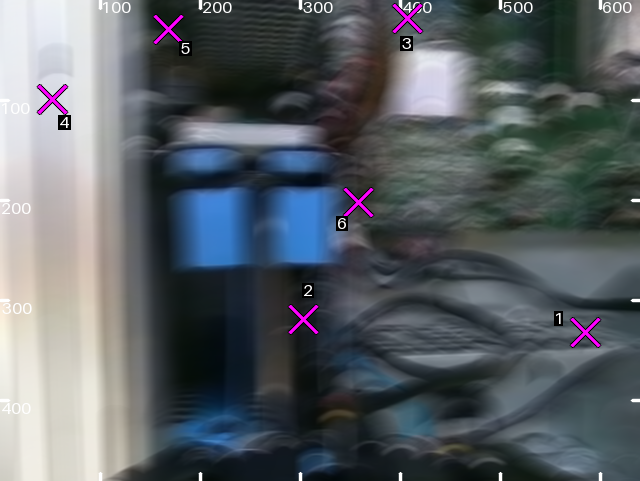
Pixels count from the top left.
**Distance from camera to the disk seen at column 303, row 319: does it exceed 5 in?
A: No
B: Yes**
B

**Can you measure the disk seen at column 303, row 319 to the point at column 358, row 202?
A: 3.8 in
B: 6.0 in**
A

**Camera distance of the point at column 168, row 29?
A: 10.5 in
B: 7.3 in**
B

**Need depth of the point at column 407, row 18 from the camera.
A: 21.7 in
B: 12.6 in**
B

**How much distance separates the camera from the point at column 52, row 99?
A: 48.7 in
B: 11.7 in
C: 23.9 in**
B

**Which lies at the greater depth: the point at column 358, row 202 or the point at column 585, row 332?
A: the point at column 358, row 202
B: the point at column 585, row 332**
B

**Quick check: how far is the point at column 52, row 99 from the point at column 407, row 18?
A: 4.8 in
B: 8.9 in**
B

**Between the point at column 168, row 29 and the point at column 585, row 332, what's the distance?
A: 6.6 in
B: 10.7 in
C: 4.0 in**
B

